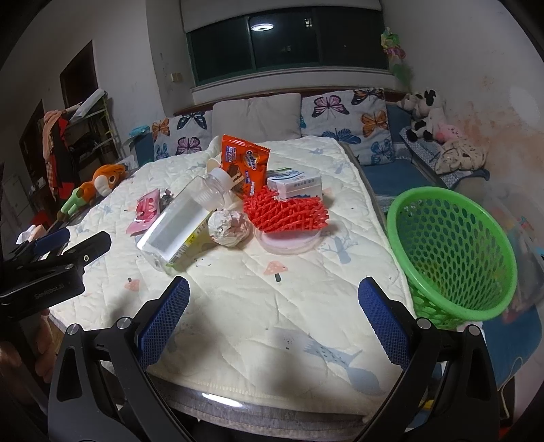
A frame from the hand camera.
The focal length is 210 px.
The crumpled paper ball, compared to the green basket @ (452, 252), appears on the left side in the image.
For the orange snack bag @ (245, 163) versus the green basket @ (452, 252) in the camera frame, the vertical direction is up.
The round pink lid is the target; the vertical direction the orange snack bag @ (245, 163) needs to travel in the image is down.
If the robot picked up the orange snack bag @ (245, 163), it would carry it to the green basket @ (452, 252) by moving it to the right in the frame.
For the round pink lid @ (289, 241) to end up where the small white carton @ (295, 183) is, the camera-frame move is 0.8 cm right, 7.7 cm up and 0.5 cm forward.
